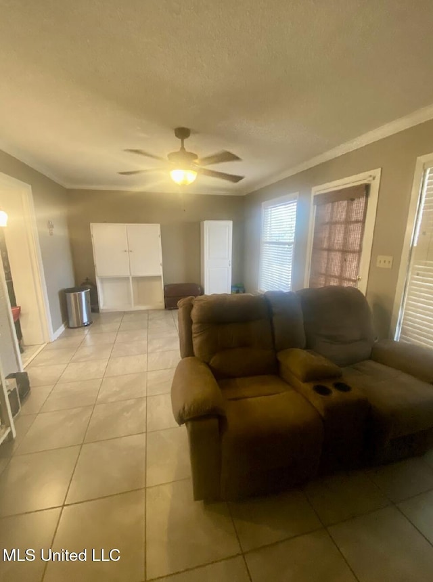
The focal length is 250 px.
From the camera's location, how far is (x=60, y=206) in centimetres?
428

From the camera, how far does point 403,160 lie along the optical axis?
2.10 m

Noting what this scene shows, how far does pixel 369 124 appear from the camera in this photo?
2.18m

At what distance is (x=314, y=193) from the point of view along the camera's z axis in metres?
3.16

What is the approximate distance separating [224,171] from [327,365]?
122 inches

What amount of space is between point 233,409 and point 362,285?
198 cm

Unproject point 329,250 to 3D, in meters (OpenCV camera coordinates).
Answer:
(1.37, -0.50, 2.98)

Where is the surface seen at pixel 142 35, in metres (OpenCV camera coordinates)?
(-0.36, -1.26, 1.21)

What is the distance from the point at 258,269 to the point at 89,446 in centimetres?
397

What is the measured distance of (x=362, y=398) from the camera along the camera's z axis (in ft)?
4.68

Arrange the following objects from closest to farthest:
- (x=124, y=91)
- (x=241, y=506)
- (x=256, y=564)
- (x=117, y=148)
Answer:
(x=256, y=564), (x=241, y=506), (x=124, y=91), (x=117, y=148)

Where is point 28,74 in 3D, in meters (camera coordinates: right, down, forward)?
(-1.14, -1.32, 1.50)

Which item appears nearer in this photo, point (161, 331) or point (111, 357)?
point (111, 357)

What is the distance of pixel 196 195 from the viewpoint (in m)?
5.16

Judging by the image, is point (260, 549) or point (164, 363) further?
point (164, 363)

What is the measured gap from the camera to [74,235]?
15.5 ft

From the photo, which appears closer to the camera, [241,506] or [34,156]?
[241,506]

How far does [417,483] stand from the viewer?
1.47 meters

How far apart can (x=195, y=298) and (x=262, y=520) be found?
138cm

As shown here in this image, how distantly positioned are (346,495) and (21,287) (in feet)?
13.0

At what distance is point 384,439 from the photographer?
57.2 inches

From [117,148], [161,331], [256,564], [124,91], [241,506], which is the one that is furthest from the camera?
[161,331]

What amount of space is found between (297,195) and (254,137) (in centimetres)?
134
